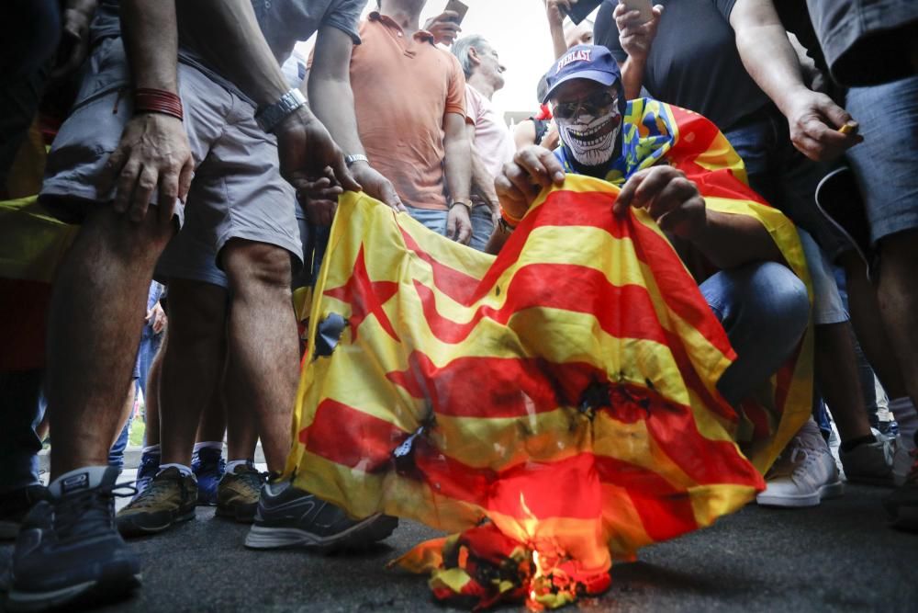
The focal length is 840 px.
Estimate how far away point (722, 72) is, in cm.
239.5
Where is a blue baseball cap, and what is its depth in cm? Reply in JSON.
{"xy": [583, 68], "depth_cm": 207.5}
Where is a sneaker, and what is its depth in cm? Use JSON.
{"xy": [311, 522], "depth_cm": 170.9}
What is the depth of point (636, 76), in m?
2.565
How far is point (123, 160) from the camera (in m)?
1.546
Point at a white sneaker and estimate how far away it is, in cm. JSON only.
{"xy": [802, 472], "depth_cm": 208.4}
